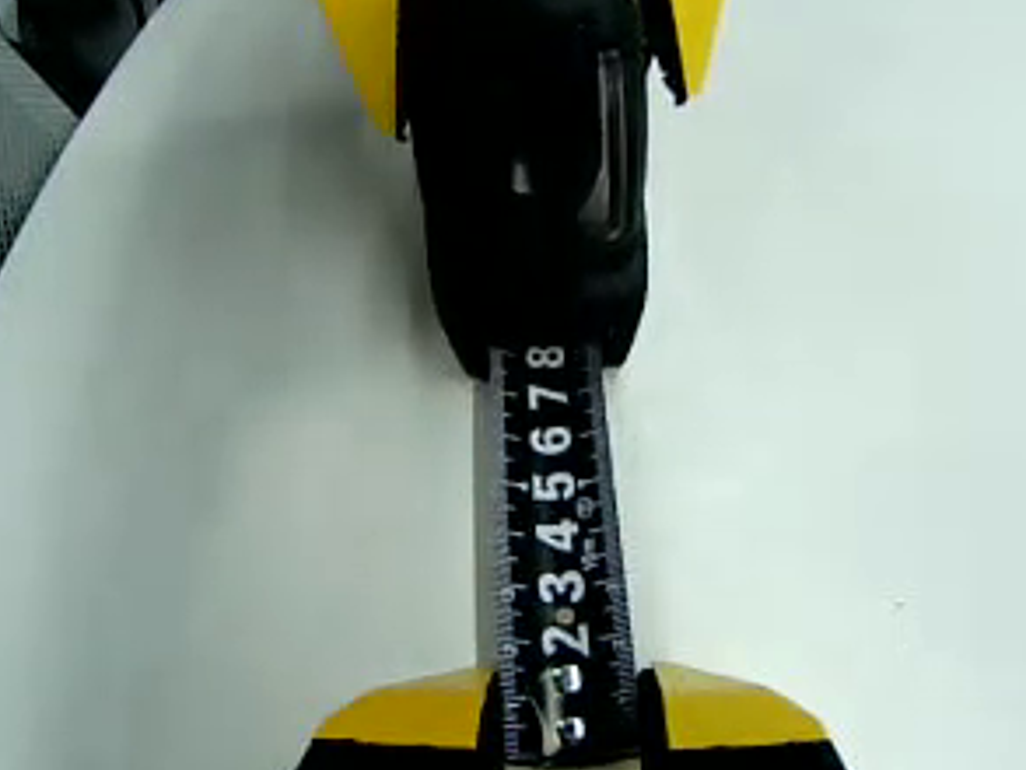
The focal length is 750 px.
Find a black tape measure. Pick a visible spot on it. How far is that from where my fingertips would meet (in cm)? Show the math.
Where the fingertips would meet: pixel (572, 665), depth ≈ 12.5 cm
Black tape measure: pixel (558, 540), depth ≈ 13.1 cm
Forward = object depth - fingertip depth = 13.1 - 12.5 = 0.6 cm
Right of the fingertips ≈ -0.3 cm
Down from the fingertips ≈ -2.3 cm
Straight-line distance = √(forward² + right² + down²) = √(0.6² + (-0.3)² + (-2.3)²) = 2.4 cm
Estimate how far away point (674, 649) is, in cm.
12.6
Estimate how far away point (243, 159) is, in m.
0.21
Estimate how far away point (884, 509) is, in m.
0.14
